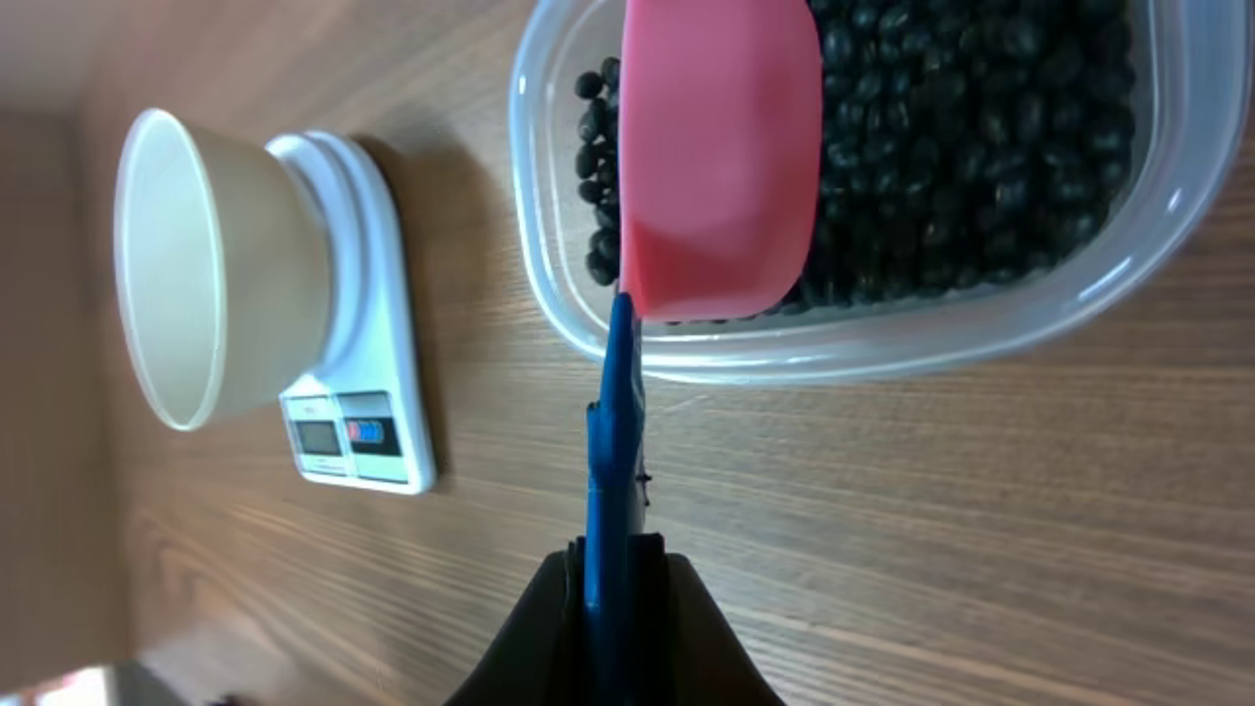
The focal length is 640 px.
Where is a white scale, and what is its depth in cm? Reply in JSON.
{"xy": [350, 403], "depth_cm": 38.4}
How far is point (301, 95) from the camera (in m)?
0.436
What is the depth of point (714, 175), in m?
0.107
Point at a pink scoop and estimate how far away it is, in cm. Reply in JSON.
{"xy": [720, 77], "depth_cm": 10.5}
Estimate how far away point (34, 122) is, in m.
0.881
